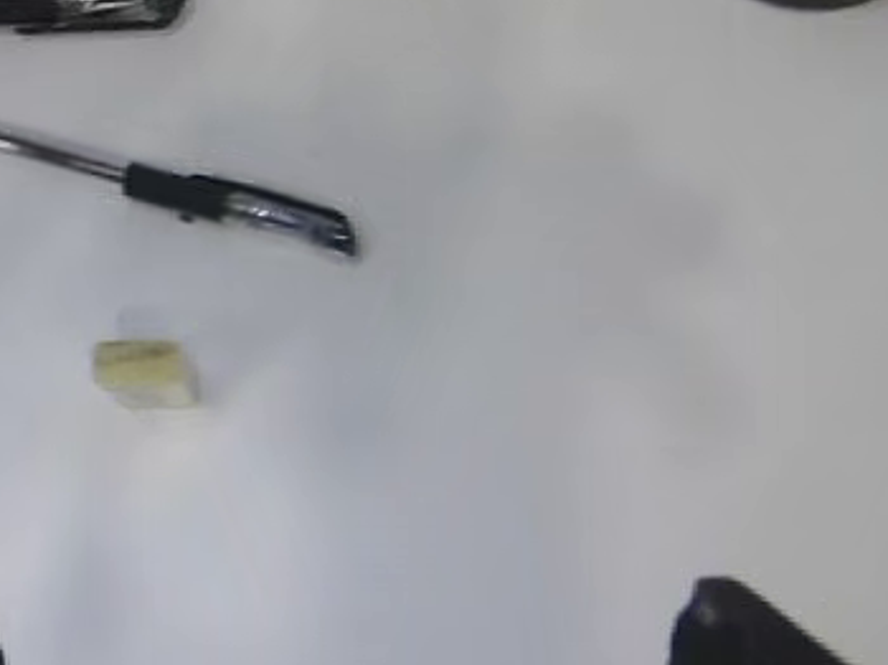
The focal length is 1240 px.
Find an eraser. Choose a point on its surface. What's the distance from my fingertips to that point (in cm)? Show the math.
Where the fingertips would meet: pixel (327, 618), depth ≈ 12.1 cm
Eraser: pixel (145, 371), depth ≈ 31.9 cm
Ahead = object depth - fingertip depth = 31.9 - 12.1 = 19.8 cm
Right of the fingertips ≈ -4.8 cm
Down from the fingertips ≈ -2.2 cm
Straight-line distance = √(ahead² + right² + down²) = √(19.8² + (-4.8)² + (-2.2)²) = 20.5 cm
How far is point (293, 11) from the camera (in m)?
0.376
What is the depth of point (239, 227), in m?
0.360
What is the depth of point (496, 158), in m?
0.361
